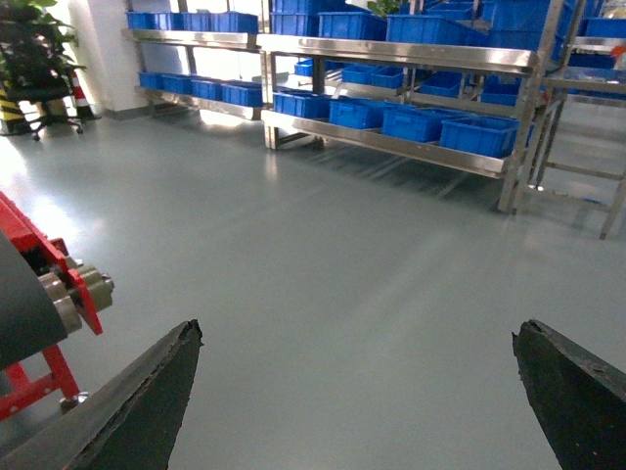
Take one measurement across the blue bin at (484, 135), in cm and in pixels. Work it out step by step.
Actual size ~ 41.4 cm
Edge pixels: (442, 130), (514, 139)
Size in the image = sqrt((514 - 442)**2 + (139 - 130)**2) = 73 px
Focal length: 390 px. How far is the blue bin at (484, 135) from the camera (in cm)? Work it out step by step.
Distance = focal length * actual size / size in the image = 390 * 41.4 / 73 = 221.2 cm
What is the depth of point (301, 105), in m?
2.904
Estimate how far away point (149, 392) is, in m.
0.074
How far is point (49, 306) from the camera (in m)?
0.480
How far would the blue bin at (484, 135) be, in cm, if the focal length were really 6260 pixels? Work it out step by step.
Distance = focal length * actual size / size in the image = 6260 * 41.4 / 73 = 3550.2 cm
